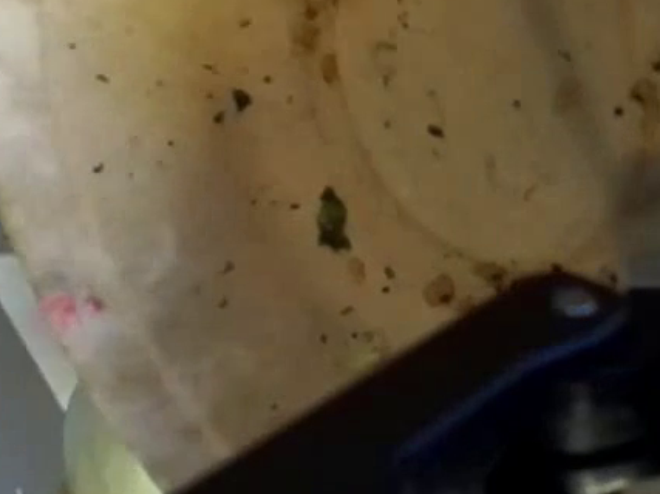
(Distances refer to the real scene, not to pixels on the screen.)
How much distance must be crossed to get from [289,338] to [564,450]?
13.2cm

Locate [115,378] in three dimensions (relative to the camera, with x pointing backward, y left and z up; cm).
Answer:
(-25.0, 4.3, -2.7)

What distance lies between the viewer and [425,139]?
228 millimetres

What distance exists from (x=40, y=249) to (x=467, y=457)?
0.158m

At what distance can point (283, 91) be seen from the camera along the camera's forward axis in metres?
0.241

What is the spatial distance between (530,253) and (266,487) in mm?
133

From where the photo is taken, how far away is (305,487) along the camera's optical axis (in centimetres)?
9.7

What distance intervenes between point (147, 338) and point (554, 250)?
8.9 centimetres

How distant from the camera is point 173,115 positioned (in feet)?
0.810

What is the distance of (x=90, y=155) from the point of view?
0.246 m

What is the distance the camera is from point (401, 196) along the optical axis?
23.8 cm

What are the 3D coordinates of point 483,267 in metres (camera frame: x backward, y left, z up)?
(-0.230, -0.031, -0.004)

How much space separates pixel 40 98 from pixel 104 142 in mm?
15

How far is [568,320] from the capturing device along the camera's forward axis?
0.115 metres

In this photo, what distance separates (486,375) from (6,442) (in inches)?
25.50

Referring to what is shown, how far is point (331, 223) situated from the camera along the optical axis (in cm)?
24.6

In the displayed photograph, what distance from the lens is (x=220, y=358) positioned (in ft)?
0.824

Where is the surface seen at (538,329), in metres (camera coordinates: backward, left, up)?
(-0.114, -0.021, -0.008)
